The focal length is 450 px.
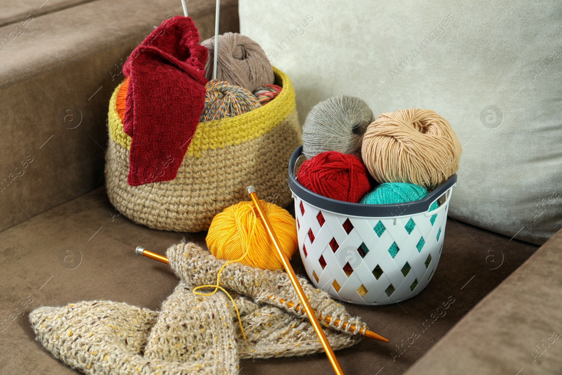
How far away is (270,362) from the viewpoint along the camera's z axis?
23.9 inches

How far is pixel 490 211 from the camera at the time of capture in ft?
2.59

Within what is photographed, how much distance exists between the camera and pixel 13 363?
0.61m

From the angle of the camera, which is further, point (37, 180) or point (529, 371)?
point (37, 180)

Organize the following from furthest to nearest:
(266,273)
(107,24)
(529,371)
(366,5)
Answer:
(107,24)
(366,5)
(266,273)
(529,371)

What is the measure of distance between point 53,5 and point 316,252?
3.18 ft

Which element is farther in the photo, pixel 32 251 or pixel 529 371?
pixel 32 251

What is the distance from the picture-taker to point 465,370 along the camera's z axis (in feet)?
1.12

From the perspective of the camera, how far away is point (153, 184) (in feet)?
2.81

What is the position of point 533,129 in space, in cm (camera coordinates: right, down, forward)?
(40, -9, 72)

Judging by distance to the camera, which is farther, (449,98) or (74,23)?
(74,23)

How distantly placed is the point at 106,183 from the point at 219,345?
20.4 inches

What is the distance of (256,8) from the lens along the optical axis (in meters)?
1.04

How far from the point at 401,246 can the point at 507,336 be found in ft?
0.86

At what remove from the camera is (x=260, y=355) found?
606 mm

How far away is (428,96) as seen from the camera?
0.81 m

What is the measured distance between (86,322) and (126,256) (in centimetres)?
21

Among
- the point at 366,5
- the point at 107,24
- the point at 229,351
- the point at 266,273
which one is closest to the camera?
the point at 229,351

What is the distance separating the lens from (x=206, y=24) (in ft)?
3.85

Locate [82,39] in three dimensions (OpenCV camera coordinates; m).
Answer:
(-0.43, -0.32, 0.98)

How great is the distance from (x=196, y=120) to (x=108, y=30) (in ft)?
1.38

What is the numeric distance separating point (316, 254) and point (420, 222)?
0.16m

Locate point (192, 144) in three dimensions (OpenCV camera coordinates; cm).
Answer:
(-16, -8, 82)
